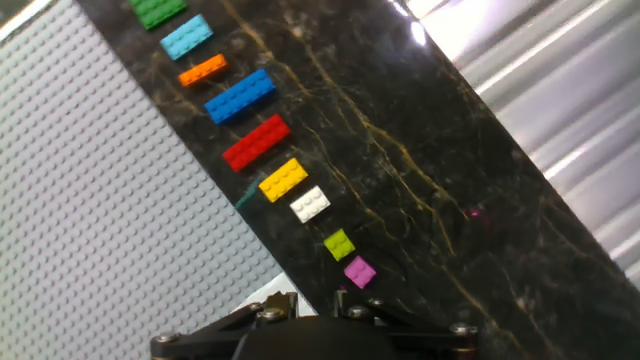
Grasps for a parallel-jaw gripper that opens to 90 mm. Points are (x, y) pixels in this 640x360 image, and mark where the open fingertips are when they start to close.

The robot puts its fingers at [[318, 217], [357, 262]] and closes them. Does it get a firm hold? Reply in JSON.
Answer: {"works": false, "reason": "blocked"}

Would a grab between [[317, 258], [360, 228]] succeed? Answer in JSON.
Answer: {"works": true}

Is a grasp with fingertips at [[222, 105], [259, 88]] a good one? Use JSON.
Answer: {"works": false, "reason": "too_narrow"}

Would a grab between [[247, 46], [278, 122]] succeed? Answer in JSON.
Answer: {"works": false, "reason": "blocked"}

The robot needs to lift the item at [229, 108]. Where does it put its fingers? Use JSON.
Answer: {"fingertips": [[200, 112], [282, 82]]}

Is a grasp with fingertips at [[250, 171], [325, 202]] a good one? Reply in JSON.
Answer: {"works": false, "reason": "blocked"}

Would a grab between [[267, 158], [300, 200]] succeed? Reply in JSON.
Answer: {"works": false, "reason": "blocked"}

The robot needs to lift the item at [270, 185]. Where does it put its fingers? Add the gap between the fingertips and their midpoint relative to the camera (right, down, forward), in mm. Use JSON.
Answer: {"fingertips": [[264, 208], [304, 150]], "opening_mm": 51, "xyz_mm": [-28, 2, 323]}

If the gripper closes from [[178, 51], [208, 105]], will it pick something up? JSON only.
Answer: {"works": false, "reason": "blocked"}

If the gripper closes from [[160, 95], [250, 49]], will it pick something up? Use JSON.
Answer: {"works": true}

